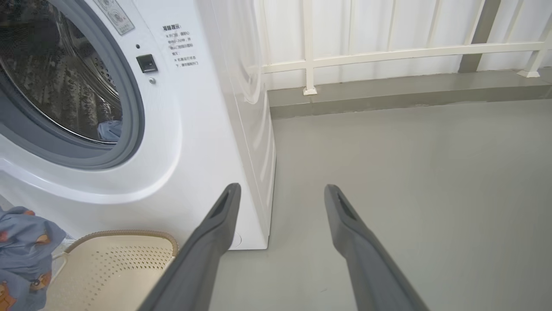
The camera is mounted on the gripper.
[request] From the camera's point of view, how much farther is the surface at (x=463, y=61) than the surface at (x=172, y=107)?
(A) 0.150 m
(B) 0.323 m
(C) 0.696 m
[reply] C
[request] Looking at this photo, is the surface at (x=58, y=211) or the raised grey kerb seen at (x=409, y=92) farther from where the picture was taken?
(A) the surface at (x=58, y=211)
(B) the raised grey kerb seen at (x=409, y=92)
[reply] B
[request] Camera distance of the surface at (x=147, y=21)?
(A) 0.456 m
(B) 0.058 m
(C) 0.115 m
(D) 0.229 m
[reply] D
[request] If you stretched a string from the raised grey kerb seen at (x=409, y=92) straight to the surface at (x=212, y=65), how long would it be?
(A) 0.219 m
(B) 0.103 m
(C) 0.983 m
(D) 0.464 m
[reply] C
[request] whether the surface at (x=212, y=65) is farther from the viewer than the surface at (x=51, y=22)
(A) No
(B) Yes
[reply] A
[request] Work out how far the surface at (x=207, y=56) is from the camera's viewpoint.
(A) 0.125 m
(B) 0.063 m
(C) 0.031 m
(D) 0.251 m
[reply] D
